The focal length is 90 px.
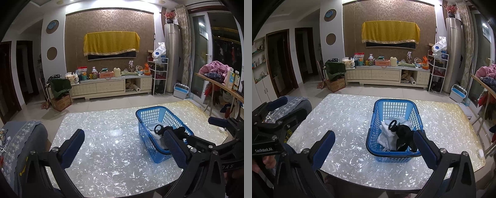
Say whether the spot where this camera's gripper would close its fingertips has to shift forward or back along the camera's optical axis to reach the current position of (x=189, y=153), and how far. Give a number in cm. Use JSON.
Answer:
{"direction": "back", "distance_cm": 7.2}

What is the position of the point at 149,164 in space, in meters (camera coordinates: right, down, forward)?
(0.107, 0.255, 0.308)

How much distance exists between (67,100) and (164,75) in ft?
6.66

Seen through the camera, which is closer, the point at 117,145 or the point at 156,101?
the point at 117,145

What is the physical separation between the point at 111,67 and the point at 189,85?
6.015 ft

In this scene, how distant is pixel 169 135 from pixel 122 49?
6.330ft

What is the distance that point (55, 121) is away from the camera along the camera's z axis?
1158 mm

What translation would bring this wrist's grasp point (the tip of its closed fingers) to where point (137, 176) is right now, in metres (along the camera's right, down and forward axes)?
(0.054, 0.244, 0.135)

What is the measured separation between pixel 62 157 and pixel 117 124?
1.611 ft

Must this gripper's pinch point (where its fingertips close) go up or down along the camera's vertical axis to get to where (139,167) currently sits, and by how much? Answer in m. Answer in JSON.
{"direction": "down", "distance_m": 0.224}

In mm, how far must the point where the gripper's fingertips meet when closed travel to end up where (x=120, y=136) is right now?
358

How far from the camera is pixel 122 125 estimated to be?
1.748ft

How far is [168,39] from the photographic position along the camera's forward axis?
1.51m

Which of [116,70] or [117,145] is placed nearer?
[117,145]

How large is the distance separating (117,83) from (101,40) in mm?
945

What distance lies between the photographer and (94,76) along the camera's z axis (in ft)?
5.12

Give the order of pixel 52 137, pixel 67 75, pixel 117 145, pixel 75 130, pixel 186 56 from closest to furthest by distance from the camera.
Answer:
pixel 117 145, pixel 75 130, pixel 52 137, pixel 67 75, pixel 186 56

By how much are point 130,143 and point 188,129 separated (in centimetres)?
27.2

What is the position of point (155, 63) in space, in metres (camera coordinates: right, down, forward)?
(0.620, -0.749, 1.626)

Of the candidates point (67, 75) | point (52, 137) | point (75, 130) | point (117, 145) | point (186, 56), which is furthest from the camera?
point (186, 56)

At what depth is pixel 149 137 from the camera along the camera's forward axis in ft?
0.97

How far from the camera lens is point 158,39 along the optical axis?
168.0cm

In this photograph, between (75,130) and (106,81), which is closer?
(75,130)

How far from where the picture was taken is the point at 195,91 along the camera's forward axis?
1773 millimetres

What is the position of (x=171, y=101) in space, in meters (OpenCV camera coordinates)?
(0.936, -0.006, 1.654)

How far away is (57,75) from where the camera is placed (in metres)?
1.52

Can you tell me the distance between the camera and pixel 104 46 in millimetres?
1574
